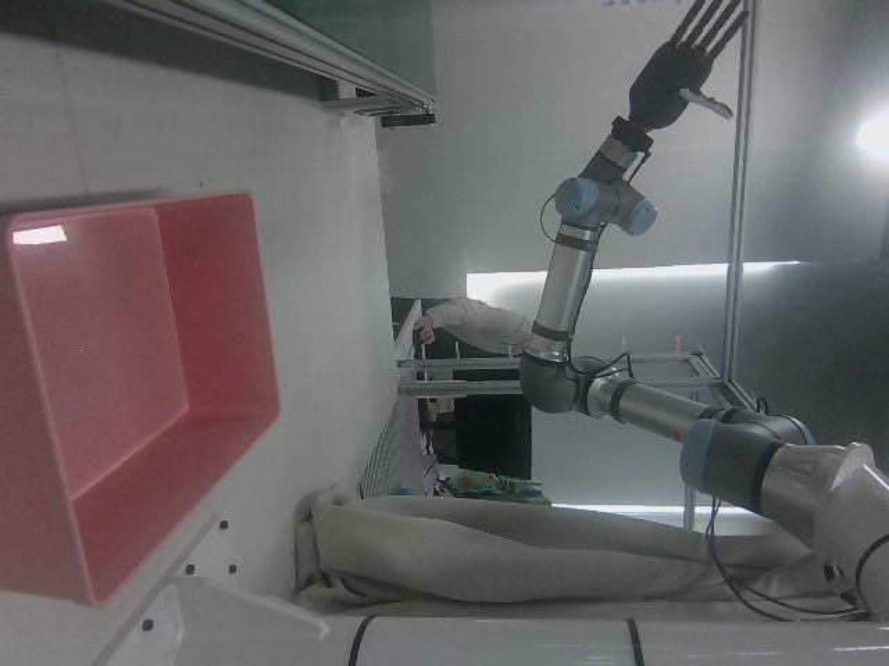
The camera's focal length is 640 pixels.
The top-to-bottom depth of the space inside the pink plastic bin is 9.6 cm.
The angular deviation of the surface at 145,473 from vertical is 3 degrees.
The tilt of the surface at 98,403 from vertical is 89 degrees.
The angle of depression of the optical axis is 7 degrees.
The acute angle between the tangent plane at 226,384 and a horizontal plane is 89 degrees.
